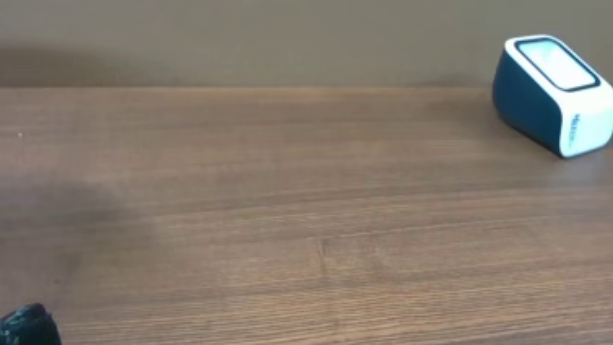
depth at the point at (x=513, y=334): 31.7 centimetres
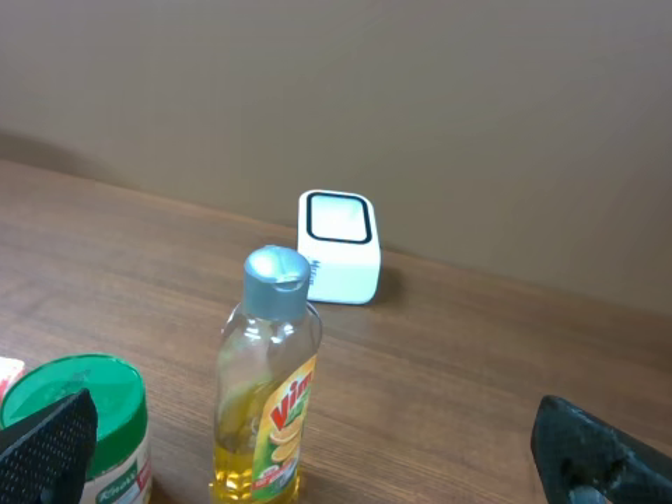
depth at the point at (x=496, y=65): 51.4 centimetres
